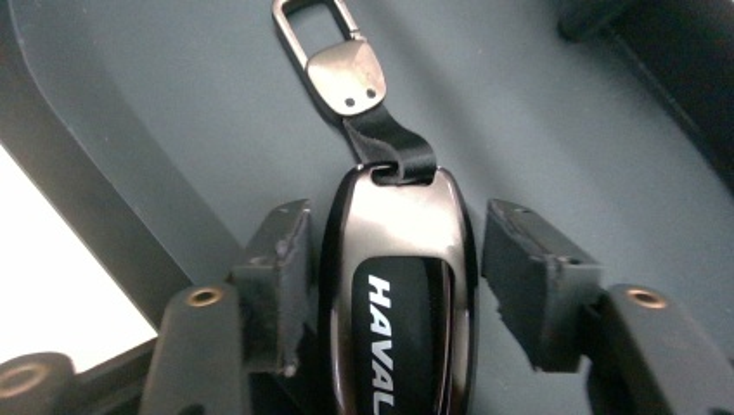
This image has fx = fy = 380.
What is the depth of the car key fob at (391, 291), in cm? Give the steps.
Actual span: about 3.5 cm
Edge pixels: (321, 291), (475, 291)
Apparent span = 475 - 321 = 154 px
Depth = focal length * actual span / apparent span = 380 * 3.5 / 154 = 8.6 cm
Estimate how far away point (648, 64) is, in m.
0.12
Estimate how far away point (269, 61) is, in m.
0.11
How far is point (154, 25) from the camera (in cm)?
11.2
